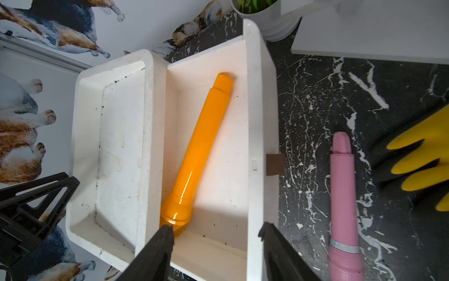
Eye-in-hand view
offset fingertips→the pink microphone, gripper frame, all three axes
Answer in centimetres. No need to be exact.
19 cm to the right, 16 cm down, 8 cm forward.

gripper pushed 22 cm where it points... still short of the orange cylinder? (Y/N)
N.

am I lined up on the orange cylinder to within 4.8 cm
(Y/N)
N.

